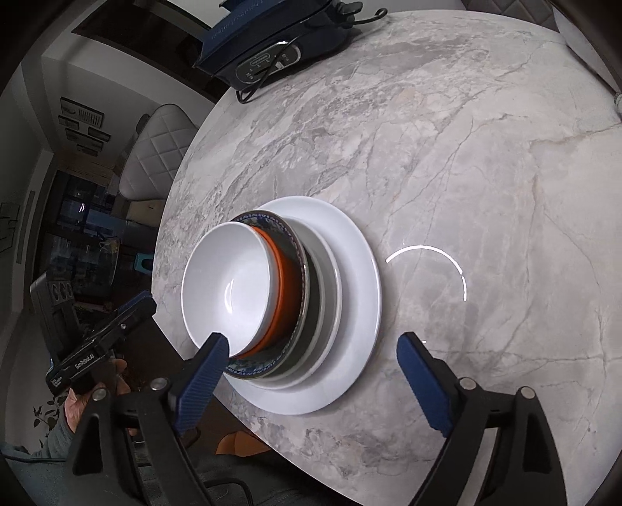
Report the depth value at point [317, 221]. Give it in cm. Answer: 22.7
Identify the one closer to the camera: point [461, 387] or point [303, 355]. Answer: point [461, 387]
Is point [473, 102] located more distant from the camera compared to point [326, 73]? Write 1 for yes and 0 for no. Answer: 0
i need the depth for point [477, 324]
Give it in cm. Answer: 15.3
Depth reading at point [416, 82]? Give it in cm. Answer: 21.5
